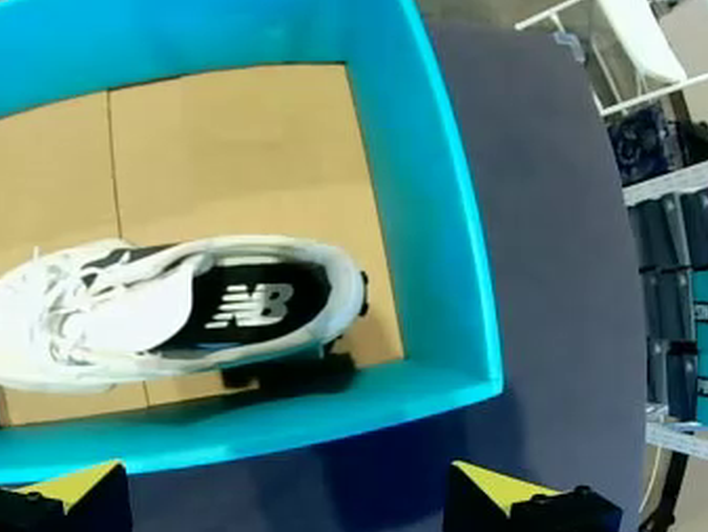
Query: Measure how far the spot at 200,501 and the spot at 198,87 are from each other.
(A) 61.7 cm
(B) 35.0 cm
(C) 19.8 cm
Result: B
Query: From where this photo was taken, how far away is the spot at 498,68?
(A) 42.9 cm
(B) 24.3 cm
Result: A
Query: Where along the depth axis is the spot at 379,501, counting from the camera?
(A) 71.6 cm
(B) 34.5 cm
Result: B
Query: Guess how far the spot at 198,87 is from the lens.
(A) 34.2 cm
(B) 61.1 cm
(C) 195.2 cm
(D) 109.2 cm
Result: A
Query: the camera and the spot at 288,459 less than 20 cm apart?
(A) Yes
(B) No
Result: B
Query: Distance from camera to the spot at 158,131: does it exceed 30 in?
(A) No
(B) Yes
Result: A
